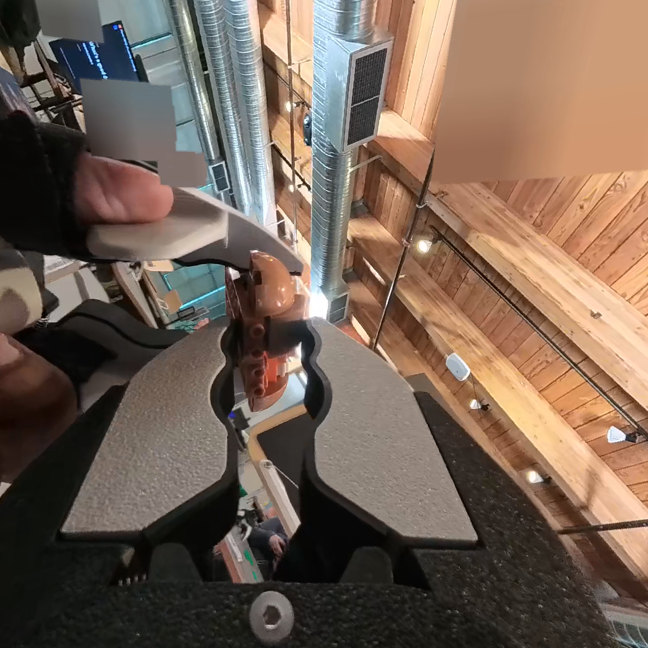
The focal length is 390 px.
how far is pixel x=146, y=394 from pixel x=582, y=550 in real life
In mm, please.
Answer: The distance is about 5188 mm.
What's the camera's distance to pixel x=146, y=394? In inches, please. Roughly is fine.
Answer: Somewhere near 3 in.
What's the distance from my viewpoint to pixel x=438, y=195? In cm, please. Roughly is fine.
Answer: It's 322 cm away.
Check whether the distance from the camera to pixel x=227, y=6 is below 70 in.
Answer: No
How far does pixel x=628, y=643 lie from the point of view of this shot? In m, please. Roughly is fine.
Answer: 2.88 m, roughly.
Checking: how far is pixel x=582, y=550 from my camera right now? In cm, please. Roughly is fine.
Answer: 405 cm from the camera.
